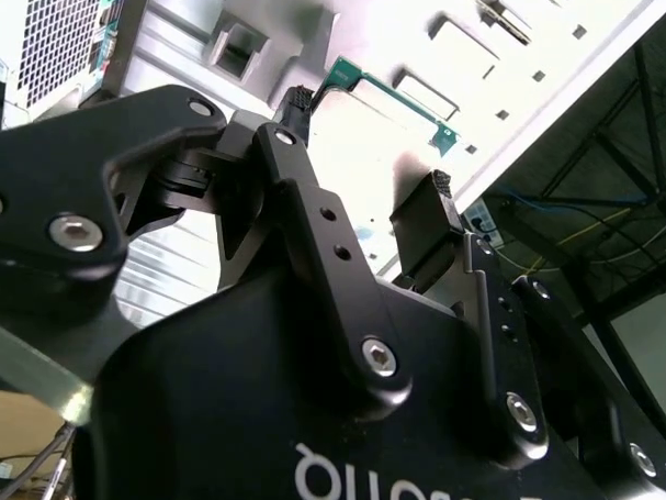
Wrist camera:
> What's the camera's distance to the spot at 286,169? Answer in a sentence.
The camera is 10.1 cm from the spot at 286,169.
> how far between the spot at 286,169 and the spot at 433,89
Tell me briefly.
Best guess: 29.1 cm.
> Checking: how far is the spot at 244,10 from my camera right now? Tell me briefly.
Depth: 32.5 cm.
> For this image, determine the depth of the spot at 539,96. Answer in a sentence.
The camera is 36.9 cm from the spot at 539,96.
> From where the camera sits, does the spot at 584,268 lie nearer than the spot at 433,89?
no
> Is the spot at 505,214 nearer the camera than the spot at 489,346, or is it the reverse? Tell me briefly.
The spot at 489,346, it seems.
